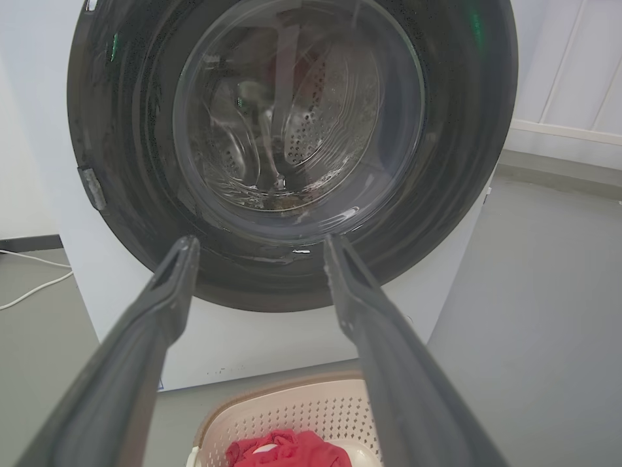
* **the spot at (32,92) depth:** 0.281 m.
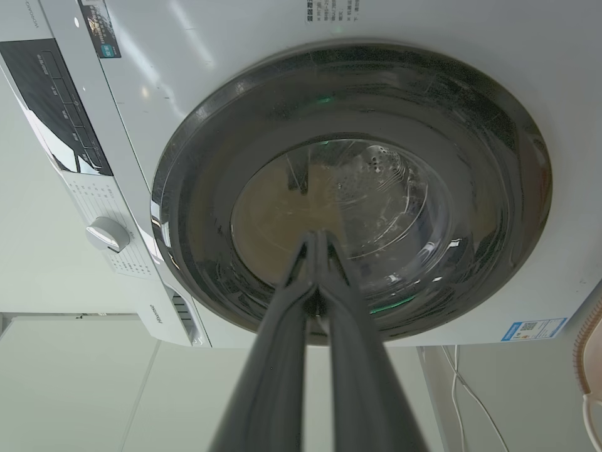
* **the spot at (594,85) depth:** 0.306 m.
